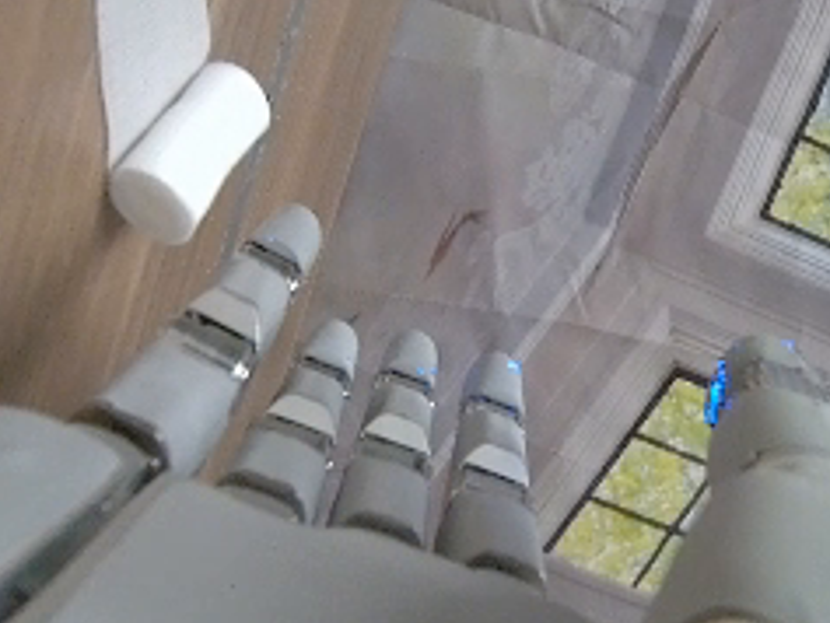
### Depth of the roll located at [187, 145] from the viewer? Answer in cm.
roughly 20.4 centimeters

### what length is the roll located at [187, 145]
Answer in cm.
roughly 5.6 centimeters

